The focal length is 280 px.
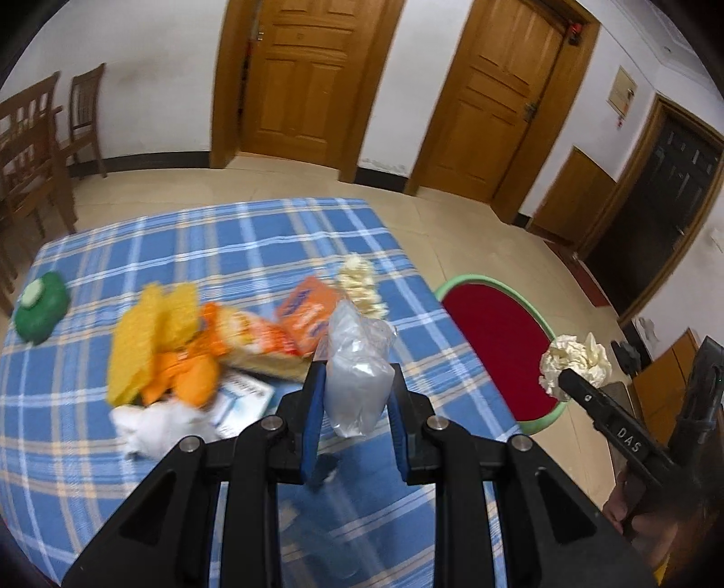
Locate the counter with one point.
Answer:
[91,452]

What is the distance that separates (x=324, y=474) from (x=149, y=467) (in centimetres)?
13.3

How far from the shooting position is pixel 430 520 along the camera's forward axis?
0.15 meters

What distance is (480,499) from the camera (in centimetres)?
4.4

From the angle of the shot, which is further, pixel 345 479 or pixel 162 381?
pixel 345 479

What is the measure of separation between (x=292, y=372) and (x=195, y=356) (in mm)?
74

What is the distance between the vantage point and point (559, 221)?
6.412ft

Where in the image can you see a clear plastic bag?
(358,371)

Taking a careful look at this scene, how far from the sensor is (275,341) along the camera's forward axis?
19.1 centimetres

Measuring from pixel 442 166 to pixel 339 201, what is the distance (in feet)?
5.96

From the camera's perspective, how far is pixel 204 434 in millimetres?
132

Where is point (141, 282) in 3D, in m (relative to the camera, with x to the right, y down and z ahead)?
(-0.234, -0.018, 0.233)

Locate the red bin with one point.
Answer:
[498, 344]

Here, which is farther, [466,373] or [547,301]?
[547,301]

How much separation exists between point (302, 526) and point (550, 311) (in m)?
1.66

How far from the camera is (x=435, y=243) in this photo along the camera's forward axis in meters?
1.46

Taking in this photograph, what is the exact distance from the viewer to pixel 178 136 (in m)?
1.32

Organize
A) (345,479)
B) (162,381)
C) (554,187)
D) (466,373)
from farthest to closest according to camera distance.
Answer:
(554,187) → (466,373) → (345,479) → (162,381)

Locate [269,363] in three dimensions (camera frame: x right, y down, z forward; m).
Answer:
(-0.062, 0.045, 0.184)

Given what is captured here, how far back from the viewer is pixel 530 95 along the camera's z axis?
1371 mm
